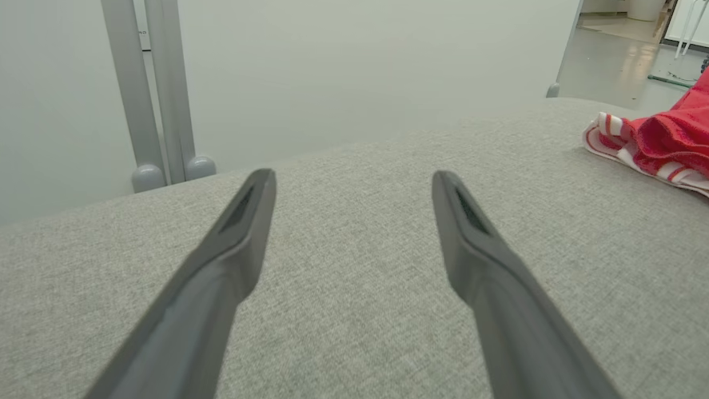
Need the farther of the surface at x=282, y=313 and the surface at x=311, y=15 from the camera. In this photo, of the surface at x=282, y=313 and the surface at x=311, y=15, the more distant one is the surface at x=311, y=15.
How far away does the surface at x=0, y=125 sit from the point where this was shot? The camera sees the surface at x=0, y=125 at a depth of 414mm.
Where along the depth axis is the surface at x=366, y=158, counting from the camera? The surface at x=366, y=158 sits 321mm from the camera.
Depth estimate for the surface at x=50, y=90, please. The distance from the camera to the surface at x=50, y=90 comes out to 426mm.
